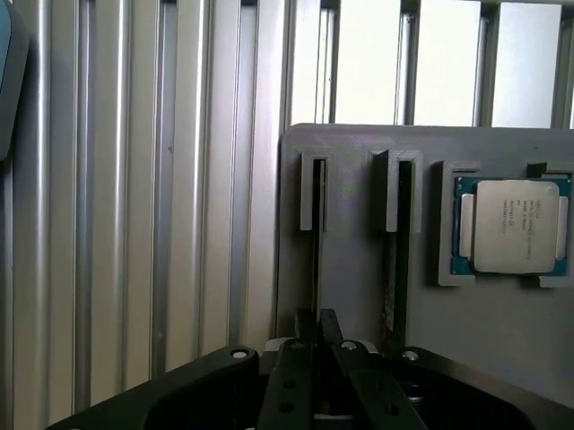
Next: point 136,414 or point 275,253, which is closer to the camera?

Point 136,414.

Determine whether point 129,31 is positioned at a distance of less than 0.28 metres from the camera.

Yes.

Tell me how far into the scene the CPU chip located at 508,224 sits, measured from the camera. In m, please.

0.156 metres.

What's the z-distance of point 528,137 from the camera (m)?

0.169 metres.

